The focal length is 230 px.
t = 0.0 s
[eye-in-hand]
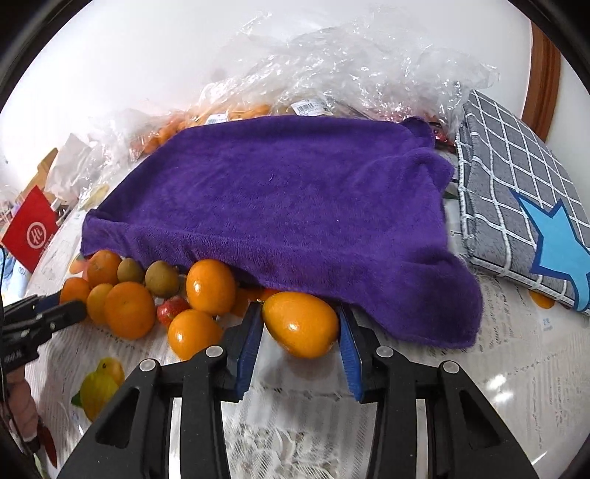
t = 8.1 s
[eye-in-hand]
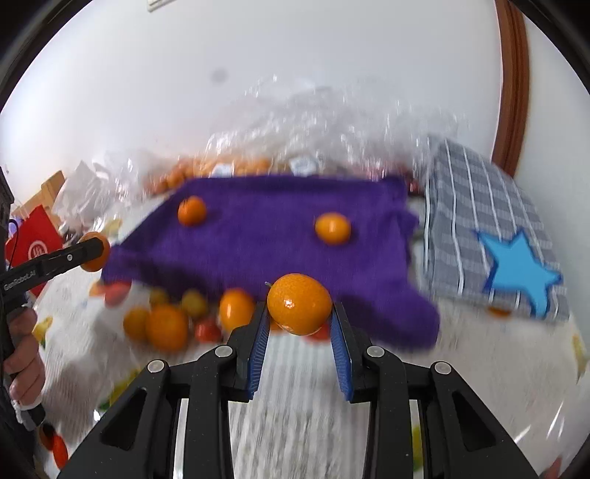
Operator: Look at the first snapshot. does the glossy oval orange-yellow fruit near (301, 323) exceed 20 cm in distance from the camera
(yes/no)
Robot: no
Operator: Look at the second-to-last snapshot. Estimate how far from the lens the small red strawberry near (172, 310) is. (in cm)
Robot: The small red strawberry near (172, 310) lies at roughly 12.1 cm from the camera.
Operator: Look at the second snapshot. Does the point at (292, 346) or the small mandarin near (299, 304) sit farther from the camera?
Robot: Looking at the point at (292, 346) and the small mandarin near (299, 304), the one further back is the point at (292, 346).
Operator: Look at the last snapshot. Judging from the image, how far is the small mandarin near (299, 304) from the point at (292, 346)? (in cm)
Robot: The point at (292, 346) lies at a distance from the small mandarin near (299, 304) of about 8.5 cm.
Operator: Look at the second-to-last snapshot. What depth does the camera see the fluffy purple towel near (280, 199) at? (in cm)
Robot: The range from the camera to the fluffy purple towel near (280, 199) is 19.5 cm.
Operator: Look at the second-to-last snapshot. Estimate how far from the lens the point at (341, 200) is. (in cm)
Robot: The camera sees the point at (341, 200) at a depth of 18.5 cm.
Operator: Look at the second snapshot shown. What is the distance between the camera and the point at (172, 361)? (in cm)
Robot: The camera sees the point at (172, 361) at a depth of 15.8 cm.
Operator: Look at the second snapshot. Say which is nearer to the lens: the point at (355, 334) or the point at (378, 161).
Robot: Of the point at (355, 334) and the point at (378, 161), the one in front from the camera's view is the point at (355, 334).
